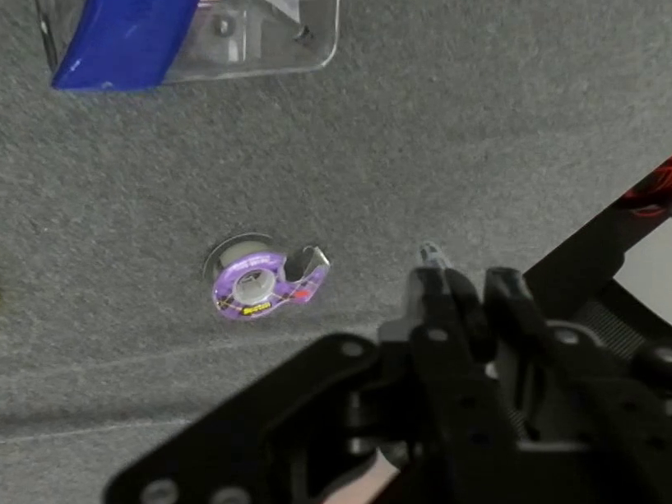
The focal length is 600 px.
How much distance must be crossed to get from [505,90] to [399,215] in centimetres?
11.8

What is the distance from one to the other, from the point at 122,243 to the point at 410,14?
22.2 centimetres

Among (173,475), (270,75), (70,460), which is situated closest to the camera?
(173,475)

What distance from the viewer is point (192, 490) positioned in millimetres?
85

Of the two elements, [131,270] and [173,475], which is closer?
[173,475]

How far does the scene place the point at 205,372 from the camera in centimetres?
47.4

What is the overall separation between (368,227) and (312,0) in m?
0.18

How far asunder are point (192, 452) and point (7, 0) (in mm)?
260

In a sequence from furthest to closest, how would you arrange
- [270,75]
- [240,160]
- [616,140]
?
1. [616,140]
2. [240,160]
3. [270,75]

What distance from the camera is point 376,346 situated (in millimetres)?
123

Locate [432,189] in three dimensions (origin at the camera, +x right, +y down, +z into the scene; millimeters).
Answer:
(73, -47, 453)

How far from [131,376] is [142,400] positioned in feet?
0.10

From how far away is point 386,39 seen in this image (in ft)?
1.18

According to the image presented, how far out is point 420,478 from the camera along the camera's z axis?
0.09 metres

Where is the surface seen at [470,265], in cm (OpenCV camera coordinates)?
(11.9, 1.2, 52.9)

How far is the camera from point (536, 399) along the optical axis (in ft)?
0.42

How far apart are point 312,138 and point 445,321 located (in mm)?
267

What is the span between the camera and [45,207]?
0.34 meters

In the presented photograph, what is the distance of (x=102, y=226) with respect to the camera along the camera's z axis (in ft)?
1.18

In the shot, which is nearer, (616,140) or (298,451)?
(298,451)

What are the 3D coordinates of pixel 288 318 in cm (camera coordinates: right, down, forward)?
(-3.7, 5.2, 47.4)

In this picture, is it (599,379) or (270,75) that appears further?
(270,75)

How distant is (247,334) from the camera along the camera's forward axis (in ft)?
1.53
